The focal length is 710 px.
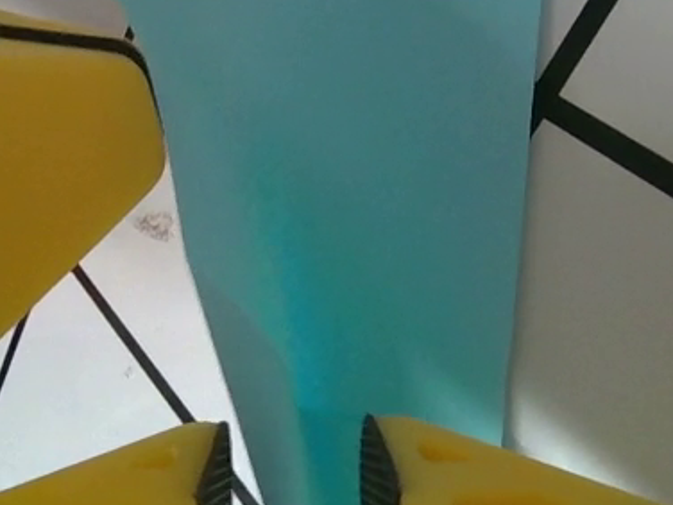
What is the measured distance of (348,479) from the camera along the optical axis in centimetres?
13.5

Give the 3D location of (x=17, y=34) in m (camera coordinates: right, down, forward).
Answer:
(-0.042, -0.028, 0.087)

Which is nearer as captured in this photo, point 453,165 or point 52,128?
point 52,128

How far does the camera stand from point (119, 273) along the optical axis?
176mm

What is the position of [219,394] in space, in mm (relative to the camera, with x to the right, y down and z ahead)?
(-26, 31, 156)

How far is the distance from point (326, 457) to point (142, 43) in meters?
0.10

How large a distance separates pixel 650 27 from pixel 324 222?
2.52 inches

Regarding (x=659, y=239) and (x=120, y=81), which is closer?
(x=120, y=81)

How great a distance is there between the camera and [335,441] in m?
0.14

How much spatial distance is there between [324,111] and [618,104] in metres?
0.05

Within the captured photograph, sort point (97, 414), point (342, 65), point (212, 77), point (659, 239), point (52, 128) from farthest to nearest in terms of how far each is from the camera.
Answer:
1. point (97, 414)
2. point (212, 77)
3. point (342, 65)
4. point (659, 239)
5. point (52, 128)

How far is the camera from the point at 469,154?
0.12 m

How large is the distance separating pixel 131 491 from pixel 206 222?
0.09 meters

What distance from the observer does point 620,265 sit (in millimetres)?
104

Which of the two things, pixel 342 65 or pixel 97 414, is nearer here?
pixel 342 65

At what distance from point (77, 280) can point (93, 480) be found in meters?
0.12

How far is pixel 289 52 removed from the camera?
138mm

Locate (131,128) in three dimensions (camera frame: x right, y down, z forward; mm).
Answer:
(-23, -14, 78)

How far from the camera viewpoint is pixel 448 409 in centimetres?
12.1

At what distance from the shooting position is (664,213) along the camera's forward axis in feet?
0.33

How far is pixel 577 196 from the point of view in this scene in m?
0.11

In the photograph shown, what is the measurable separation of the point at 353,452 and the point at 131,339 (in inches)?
2.72

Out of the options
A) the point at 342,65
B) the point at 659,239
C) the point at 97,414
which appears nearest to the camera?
the point at 659,239
